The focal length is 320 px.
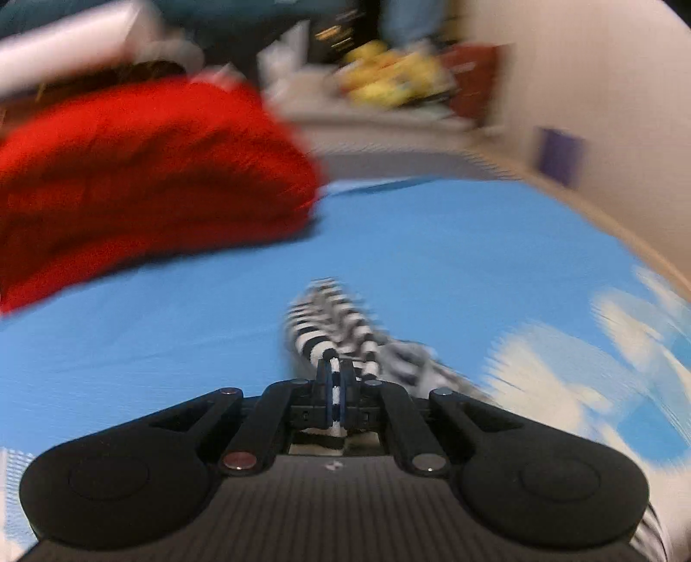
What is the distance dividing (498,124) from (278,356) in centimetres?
129.6

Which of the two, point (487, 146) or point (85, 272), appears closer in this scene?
point (85, 272)

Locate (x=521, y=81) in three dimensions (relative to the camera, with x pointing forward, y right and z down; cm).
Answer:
(93.6, 74.3, -84.2)

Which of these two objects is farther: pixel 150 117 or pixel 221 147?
pixel 221 147

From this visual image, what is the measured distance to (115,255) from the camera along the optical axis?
1.150 feet

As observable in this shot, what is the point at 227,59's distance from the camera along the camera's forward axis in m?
0.443

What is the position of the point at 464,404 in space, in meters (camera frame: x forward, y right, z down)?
(0.086, 0.037, 0.034)

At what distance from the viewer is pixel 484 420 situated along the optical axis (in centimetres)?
7.7

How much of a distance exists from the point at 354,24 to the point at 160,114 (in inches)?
67.12

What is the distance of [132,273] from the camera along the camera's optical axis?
0.385m

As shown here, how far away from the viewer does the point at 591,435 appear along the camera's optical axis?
9.07 inches

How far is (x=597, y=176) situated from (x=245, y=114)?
1.304m

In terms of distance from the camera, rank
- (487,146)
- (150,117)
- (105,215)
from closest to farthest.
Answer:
(150,117) → (105,215) → (487,146)

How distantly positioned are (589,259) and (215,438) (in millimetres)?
747

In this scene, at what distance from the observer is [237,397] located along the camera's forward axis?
0.293 ft

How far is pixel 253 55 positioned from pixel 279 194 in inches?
11.95

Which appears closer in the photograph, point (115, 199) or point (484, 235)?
point (115, 199)

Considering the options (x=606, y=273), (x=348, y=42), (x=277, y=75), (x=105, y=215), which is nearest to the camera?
(x=105, y=215)

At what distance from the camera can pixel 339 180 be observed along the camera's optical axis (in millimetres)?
693

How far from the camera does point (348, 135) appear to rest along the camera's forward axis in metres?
0.914

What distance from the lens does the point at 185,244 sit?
1.313ft

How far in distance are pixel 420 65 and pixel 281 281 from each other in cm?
101.9

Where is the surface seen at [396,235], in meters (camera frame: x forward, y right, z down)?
(0.520, 0.097, -0.090)
